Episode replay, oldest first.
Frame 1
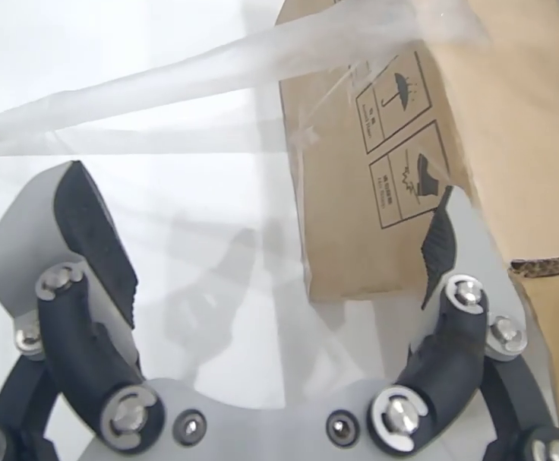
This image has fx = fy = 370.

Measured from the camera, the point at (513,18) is 161 millimetres away.
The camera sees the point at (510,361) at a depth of 88 millimetres.
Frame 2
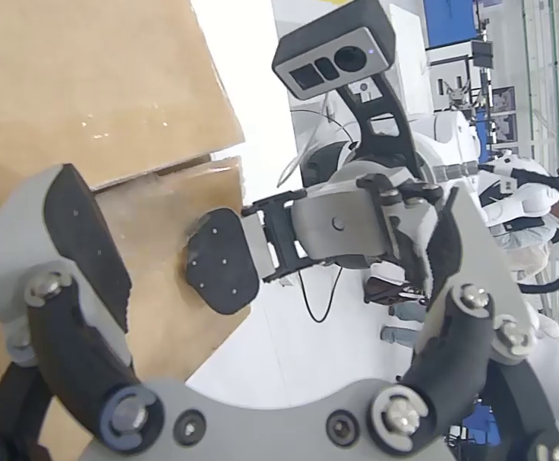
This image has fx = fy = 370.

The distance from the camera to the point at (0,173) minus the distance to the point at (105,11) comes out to -34 millimetres.
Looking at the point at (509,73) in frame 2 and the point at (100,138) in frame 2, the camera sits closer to the point at (100,138) in frame 2.
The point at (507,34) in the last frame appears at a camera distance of 5244 millimetres.
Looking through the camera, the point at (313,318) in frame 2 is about 2285 millimetres away.
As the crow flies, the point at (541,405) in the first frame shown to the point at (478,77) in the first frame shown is 121 millimetres.
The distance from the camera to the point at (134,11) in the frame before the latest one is 274 millimetres.
